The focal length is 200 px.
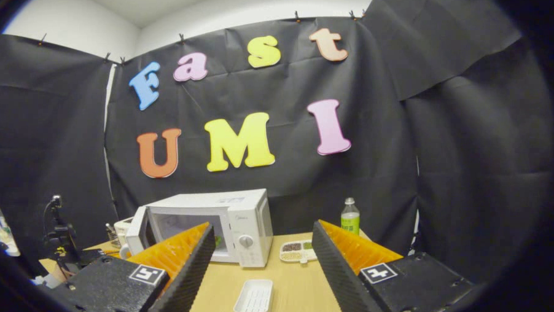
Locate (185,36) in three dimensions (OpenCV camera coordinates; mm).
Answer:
(-613, -939, 1011)

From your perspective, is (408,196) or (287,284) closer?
(287,284)

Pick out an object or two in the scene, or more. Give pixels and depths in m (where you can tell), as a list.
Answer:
- wooden table (290,302)
- green bottle (349,217): 0.555 m
- white microwave (230,206): 0.558 m
- door (136,229)
- small divided dish (297,251): 0.614 m
- empty white tray (255,298)

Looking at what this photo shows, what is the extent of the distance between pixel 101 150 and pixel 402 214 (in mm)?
1733

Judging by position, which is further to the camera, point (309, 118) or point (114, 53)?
point (114, 53)

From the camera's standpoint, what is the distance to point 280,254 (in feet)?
1.986

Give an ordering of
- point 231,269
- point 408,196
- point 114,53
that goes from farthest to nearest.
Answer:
point 114,53
point 408,196
point 231,269

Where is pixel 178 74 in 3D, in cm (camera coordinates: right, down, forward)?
(-58.3, -55.4, 97.9)

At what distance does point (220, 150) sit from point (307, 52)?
2.500 feet

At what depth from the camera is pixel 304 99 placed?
3.048 feet

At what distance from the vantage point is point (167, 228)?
67.2 cm

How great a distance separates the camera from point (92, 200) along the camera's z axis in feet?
2.418

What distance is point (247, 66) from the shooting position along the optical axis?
3.167 ft

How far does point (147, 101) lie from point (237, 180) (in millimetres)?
768

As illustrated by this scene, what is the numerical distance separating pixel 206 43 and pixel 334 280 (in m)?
1.342

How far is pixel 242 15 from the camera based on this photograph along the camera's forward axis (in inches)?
48.78

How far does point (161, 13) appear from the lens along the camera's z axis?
1366mm

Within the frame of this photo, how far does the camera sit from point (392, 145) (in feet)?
2.785
